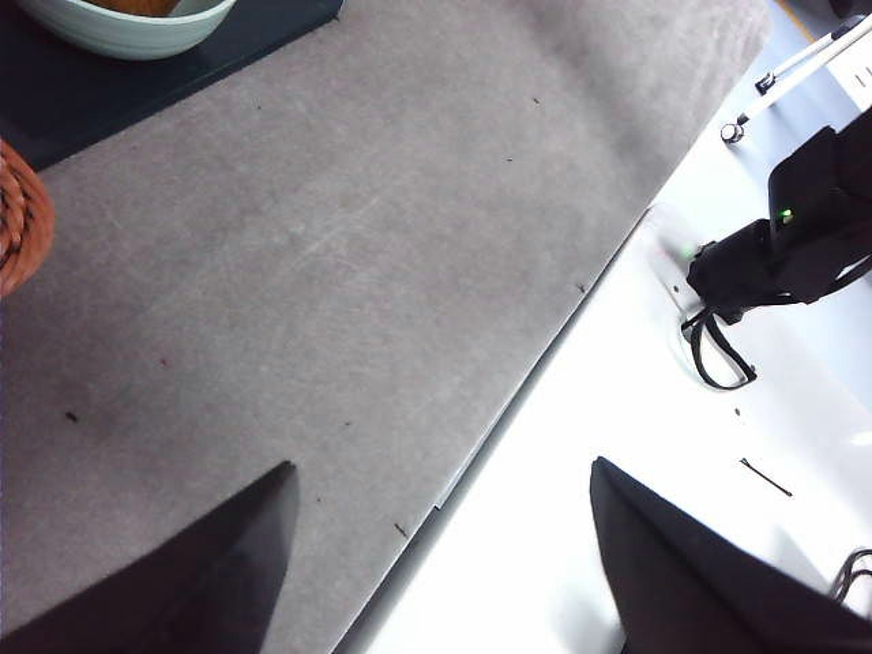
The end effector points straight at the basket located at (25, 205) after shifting 151 millimeters left and 34 millimeters up.
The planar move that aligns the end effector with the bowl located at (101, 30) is 155 millimeters left and 98 millimeters up.
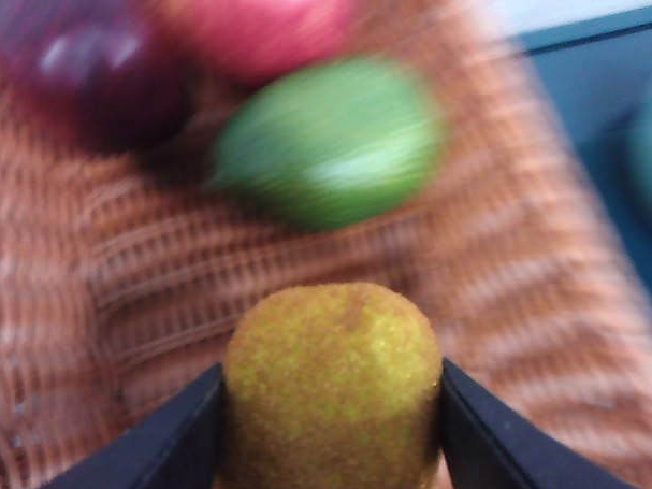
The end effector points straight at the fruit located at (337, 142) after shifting 1 millimeter right and 51 millimeters up.
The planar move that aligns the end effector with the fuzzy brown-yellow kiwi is 1 millimeter left and 17 millimeters up.
